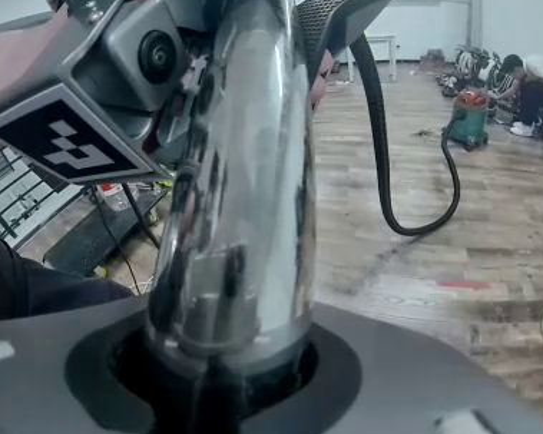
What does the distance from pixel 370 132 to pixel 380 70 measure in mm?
3107

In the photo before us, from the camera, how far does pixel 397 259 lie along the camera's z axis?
3.410 ft

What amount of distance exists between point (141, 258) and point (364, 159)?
176.3 centimetres

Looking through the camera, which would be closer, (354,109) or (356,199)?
(356,199)

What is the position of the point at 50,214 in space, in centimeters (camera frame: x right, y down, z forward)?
(-241.8, 6.3, 164.5)

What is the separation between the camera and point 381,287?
956 mm

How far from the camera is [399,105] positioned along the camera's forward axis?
2409 mm

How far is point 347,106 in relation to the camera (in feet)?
8.522

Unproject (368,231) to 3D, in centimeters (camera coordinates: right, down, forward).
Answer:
(53.0, 8.5, 119.0)

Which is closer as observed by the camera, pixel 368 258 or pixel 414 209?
pixel 368 258

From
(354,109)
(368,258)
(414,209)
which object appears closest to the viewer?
(368,258)

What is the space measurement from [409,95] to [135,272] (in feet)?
12.313

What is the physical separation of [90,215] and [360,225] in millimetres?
1871

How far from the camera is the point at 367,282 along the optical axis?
3.227 ft

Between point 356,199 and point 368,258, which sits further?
point 356,199

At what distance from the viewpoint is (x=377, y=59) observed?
4.283 metres

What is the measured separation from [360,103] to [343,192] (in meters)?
1.894

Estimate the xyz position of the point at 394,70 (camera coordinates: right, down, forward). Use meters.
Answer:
(2.346, -2.463, 3.253)

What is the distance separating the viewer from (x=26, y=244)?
52.73 inches

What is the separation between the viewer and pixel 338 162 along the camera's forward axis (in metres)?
1.703

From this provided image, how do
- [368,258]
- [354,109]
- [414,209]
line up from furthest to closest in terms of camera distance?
[354,109], [414,209], [368,258]

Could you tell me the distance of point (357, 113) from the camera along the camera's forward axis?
93.68 inches

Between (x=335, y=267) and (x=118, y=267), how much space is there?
1.255 metres
